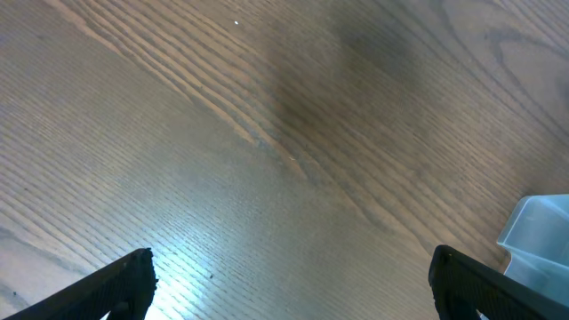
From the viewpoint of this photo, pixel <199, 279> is 27 centimeters away.
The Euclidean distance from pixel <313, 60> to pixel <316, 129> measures 7 centimeters.
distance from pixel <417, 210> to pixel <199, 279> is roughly 23 centimeters
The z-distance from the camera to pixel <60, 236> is 26 centimeters.
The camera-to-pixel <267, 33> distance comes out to 29 centimeters.
